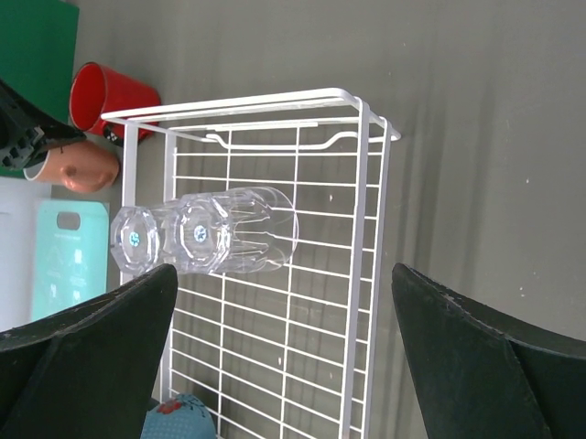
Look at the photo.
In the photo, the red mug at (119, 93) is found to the left of the gripper.
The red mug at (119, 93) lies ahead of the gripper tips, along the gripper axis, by 0.33 metres.
